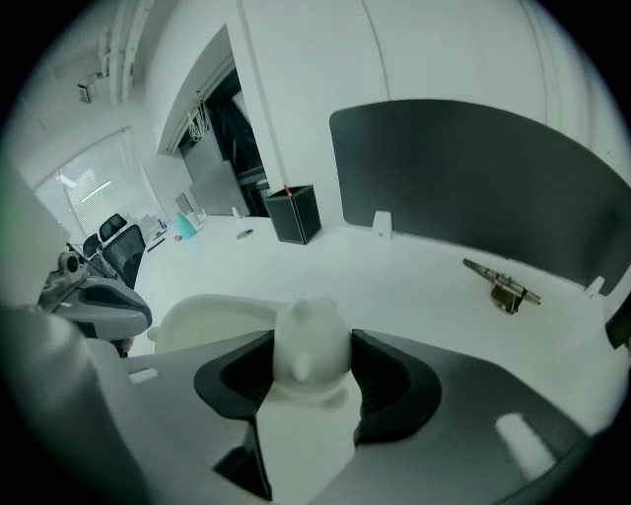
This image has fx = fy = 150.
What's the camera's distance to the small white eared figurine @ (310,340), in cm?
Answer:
8.9cm
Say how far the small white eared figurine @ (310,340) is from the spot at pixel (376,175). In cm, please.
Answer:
27.0cm
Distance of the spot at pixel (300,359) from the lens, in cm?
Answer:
8.3cm
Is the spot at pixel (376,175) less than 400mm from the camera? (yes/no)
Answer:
Yes
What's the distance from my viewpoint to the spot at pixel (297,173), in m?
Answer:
0.574m
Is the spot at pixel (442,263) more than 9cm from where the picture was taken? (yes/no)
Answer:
Yes
